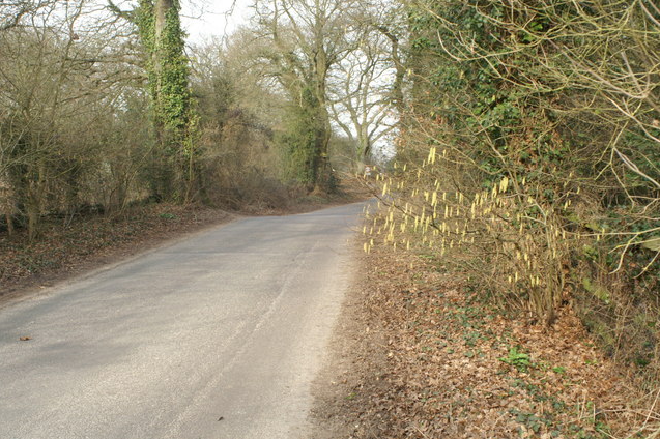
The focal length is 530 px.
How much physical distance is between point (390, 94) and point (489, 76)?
5508 millimetres

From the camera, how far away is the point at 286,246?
13650mm

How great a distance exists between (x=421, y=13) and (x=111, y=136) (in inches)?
352

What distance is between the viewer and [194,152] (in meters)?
19.7

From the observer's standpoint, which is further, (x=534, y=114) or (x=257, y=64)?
(x=257, y=64)

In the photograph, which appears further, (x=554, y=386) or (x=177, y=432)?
(x=554, y=386)

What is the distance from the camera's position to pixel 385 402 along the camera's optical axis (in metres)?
5.28

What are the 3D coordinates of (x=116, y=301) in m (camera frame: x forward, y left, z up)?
(8.30, 3.35, -1.29)

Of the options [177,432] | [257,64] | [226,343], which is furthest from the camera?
[257,64]

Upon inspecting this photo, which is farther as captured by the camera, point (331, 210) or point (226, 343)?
point (331, 210)

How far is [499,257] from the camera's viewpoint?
7447 millimetres

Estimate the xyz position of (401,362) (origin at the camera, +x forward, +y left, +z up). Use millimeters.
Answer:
(6280, -849, -1705)

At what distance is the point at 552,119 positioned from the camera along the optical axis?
7142 millimetres

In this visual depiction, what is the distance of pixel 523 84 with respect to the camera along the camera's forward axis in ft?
23.1

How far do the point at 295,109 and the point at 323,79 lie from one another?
261cm

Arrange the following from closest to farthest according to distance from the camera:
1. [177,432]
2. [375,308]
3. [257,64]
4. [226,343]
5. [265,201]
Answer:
[177,432]
[226,343]
[375,308]
[265,201]
[257,64]

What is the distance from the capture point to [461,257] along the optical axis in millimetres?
7682

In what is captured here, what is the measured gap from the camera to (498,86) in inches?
292

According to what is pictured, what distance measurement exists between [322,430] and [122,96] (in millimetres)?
13643

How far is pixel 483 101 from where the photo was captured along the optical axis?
746cm

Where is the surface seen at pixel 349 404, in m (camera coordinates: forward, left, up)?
(5.24, -0.20, -1.83)

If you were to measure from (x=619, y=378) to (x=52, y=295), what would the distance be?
8382mm

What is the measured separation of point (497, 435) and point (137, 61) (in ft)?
65.1
